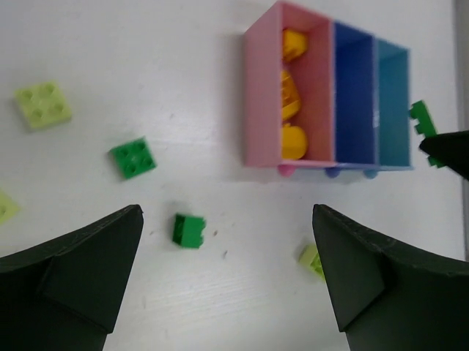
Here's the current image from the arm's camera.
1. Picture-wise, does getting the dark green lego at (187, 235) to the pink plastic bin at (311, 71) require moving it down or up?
up
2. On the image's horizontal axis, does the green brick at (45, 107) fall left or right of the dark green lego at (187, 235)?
left
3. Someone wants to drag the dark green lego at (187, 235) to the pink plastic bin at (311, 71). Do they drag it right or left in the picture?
right
